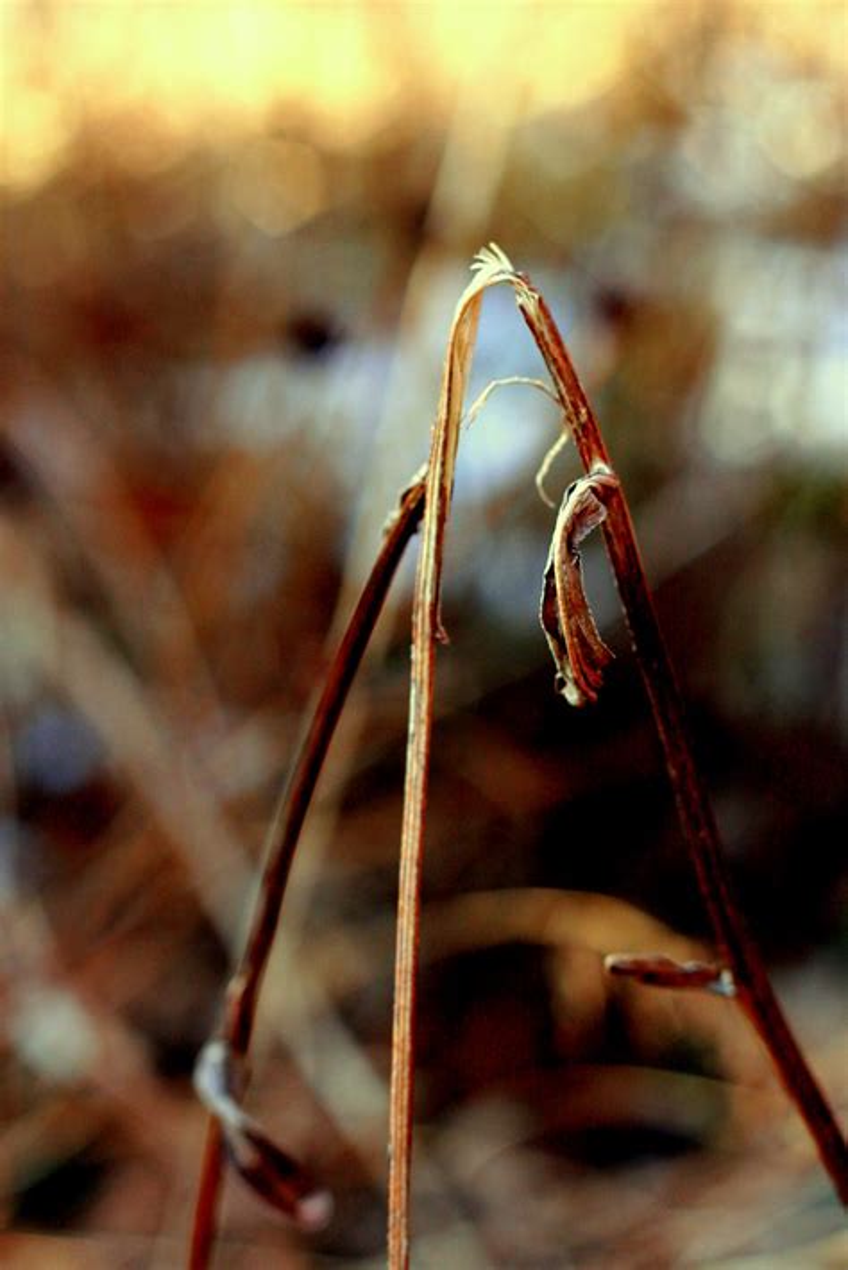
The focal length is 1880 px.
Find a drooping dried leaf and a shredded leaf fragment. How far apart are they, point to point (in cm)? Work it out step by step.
Drooping dried leaf: pixel (258, 1143), depth ≈ 28.5 cm
Shredded leaf fragment: pixel (571, 592), depth ≈ 21.8 cm
Difference across the image ≈ 9.2 cm
Depth difference = 28.5 - 21.8 = 6.7 cm
Straight-line distance = √(difference across the image² + depth difference²) = √(9.2² + 6.7²) = 11.4 cm
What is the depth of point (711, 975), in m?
0.262
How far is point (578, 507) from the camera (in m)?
0.218
